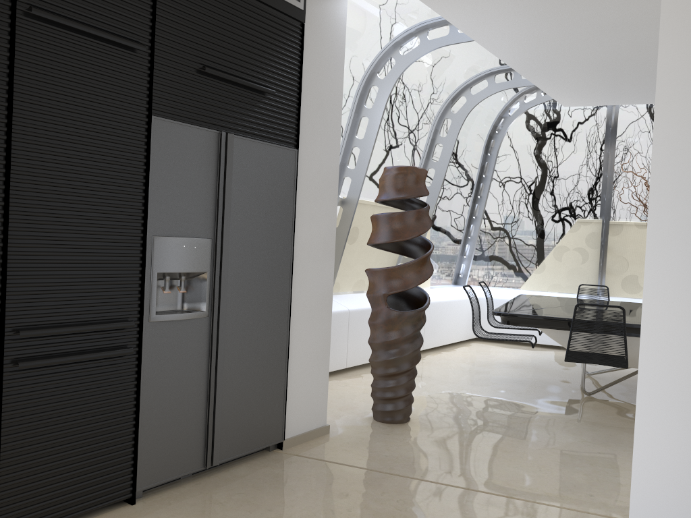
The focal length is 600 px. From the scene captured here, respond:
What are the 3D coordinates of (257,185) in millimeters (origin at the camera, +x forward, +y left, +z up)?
(3295, 485, 407)

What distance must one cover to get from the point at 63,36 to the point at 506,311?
12.5 feet

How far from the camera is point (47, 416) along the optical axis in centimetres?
243

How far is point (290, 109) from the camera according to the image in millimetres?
3490

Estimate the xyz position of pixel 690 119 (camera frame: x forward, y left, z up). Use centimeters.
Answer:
(153, -88, 36)

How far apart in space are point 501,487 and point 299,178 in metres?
2.08

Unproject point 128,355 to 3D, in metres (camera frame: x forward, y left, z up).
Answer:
(2.71, 0.98, -0.44)

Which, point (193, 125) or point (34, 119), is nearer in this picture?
point (34, 119)

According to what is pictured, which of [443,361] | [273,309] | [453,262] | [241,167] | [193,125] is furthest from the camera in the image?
[453,262]

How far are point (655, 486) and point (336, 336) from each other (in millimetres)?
4177

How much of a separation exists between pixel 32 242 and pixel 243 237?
112cm

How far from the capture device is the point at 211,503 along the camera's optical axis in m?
2.83

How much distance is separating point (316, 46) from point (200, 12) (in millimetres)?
912

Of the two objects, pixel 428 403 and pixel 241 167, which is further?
pixel 428 403

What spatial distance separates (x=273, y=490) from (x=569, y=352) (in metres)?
2.59

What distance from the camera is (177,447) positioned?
2954 mm

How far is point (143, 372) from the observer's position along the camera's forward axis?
278 cm

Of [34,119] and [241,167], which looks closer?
[34,119]

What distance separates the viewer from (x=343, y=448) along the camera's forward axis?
3.69 m

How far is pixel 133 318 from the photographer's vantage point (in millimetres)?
2730

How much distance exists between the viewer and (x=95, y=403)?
2.59 meters

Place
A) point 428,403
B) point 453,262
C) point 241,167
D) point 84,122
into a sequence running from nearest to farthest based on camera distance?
point 84,122, point 241,167, point 428,403, point 453,262

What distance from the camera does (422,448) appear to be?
3762mm
